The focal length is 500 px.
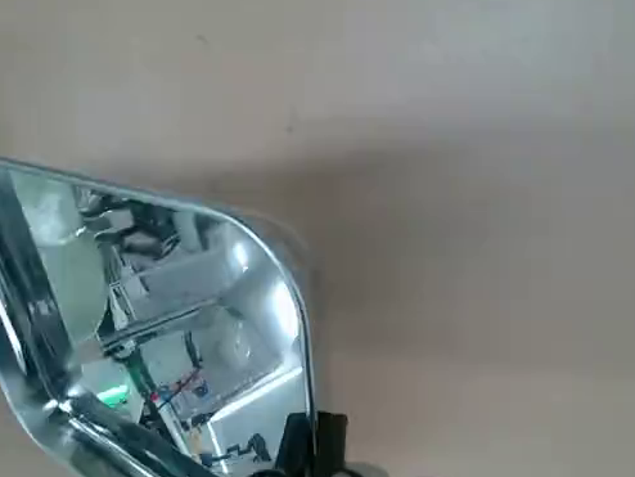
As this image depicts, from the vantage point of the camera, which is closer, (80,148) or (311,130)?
(311,130)

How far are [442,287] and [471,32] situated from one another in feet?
0.68

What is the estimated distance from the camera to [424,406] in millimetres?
465

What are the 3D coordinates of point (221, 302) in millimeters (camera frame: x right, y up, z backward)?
(-42, -28, -221)

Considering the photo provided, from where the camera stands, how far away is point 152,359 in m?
0.24

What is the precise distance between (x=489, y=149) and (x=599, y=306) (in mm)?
167

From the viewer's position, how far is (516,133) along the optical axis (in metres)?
0.39

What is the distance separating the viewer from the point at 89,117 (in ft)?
1.48

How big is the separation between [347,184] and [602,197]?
0.21 m

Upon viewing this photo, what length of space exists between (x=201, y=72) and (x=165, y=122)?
0.177ft

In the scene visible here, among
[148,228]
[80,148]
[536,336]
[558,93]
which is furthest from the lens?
[80,148]

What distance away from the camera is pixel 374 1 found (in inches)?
15.02

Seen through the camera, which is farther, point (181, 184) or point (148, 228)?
point (181, 184)

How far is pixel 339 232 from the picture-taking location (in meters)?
0.43

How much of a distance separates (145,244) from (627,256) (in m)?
0.37

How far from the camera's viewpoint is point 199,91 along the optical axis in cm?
42.6

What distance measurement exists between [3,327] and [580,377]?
43.8 centimetres

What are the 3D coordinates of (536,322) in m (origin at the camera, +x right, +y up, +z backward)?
(0.193, -0.074, -0.424)

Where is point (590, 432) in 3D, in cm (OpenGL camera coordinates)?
(25.6, -18.2, -44.2)

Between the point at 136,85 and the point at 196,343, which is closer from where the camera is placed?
the point at 196,343

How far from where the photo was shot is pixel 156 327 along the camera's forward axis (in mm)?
241

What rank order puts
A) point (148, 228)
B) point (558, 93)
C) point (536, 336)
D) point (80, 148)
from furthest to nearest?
point (80, 148), point (536, 336), point (558, 93), point (148, 228)

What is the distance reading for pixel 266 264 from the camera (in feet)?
0.59
